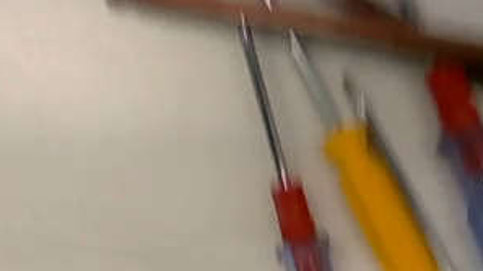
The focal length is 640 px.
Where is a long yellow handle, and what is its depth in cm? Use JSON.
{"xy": [371, 189], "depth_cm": 23.2}
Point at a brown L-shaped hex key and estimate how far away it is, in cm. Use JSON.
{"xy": [363, 21], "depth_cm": 23.0}
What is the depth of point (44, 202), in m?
0.257
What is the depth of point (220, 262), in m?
0.251
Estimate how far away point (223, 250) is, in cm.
25.1
